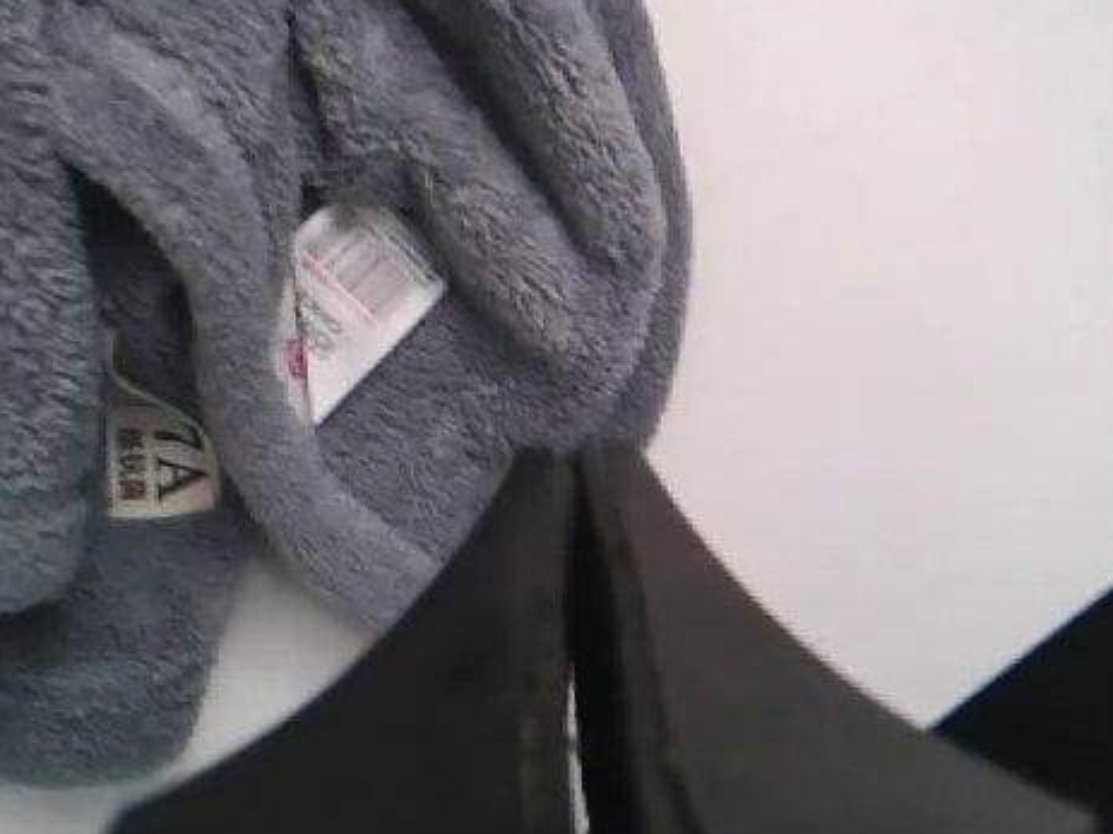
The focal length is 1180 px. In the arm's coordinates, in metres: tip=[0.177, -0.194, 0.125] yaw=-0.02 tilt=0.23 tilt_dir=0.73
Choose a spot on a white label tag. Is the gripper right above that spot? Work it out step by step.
White label tag: at (349, 304)
Spot straight below the gripper: (471, 304)
Error right in the picture: about -0.024 m
Error up in the picture: about 0.001 m
Picture right, in the arm's axes = (cos(yaw), sin(yaw)) = (cos(-0.02), sin(-0.02)) = (1.000, -0.020)
Picture up, in the arm's axes = (-sin(yaw), cos(yaw)) = (0.020, 1.000)
Move = error right * picture right + error up * picture up = -0.024 * (1.000, -0.020) + 0.001 * (0.020, 1.000) = (-0.024, 0.001) m
Goal = tip + move = (0.177, -0.194) + (-0.024, 0.001) = (0.153, -0.193) m
Distance to move = sqrt((-0.024)^2 + 0.001^2) = 0.024 m
Lined up (within 0.02 m)? 0.024 >= 0.02, so no
